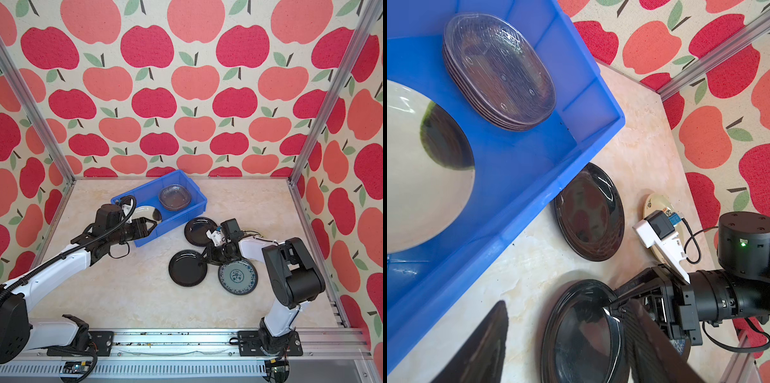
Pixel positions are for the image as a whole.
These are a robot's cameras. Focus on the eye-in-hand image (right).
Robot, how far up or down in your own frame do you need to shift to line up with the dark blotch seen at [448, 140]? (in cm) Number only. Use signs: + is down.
-2.8
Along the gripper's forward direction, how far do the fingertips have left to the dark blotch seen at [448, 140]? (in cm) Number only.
16.4
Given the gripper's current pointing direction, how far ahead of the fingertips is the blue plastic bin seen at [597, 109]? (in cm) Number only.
28.2
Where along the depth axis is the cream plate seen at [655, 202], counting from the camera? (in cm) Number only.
48.6
